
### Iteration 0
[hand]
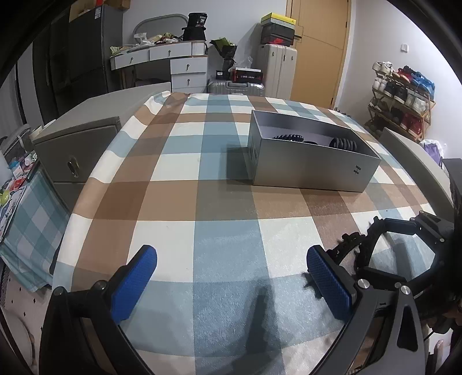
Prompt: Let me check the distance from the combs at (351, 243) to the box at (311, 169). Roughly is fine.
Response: 97 millimetres


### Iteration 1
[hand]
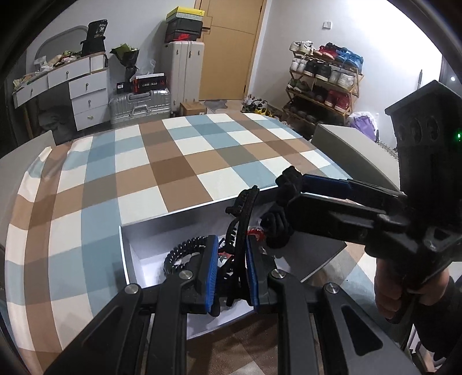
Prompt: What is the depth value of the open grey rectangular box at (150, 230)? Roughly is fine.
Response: 140 millimetres

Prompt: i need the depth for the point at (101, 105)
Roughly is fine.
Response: 1014 millimetres

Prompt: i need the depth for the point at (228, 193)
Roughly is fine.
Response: 257 millimetres

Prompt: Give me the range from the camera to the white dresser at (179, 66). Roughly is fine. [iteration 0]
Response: 1236 millimetres

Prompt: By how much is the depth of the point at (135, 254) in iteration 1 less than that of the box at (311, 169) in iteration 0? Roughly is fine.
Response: 44 millimetres


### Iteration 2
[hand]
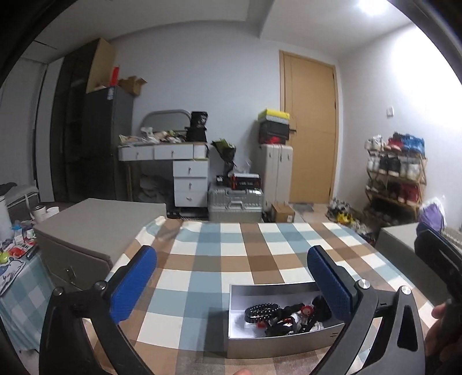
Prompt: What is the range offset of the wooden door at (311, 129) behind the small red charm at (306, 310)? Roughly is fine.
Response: 1842 millimetres

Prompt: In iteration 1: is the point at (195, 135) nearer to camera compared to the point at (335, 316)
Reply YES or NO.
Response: NO

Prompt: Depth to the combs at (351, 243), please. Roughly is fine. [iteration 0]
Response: 143 millimetres

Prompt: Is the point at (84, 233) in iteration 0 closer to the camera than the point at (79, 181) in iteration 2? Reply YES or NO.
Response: YES

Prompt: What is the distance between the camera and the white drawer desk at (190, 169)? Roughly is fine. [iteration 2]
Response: 1651 millimetres

